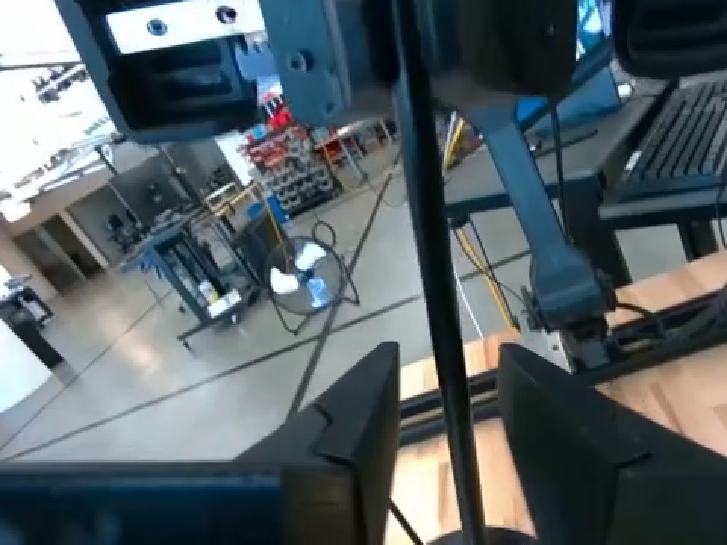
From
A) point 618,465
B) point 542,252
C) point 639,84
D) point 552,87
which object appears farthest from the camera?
point 639,84

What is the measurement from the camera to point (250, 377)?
127.27 inches

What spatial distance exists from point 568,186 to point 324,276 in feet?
9.025

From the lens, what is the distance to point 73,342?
5845mm

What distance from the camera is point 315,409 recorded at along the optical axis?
7.4 centimetres

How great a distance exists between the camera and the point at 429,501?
559mm

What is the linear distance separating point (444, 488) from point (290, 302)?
300.0 cm

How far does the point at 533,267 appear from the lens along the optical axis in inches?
20.76

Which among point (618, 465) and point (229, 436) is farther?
point (229, 436)

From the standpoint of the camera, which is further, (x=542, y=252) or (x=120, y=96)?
(x=542, y=252)

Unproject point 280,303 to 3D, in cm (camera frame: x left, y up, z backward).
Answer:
(57.3, -22.0, -352.3)

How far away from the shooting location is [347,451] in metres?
0.061

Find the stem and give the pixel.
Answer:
[424, 182]

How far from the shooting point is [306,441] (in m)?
0.064

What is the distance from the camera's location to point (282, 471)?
3.6cm

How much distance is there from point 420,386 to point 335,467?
28.09 inches

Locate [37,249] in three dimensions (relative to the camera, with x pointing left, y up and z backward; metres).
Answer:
(3.508, 0.252, -5.578)

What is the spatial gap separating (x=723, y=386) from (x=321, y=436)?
57.1 cm
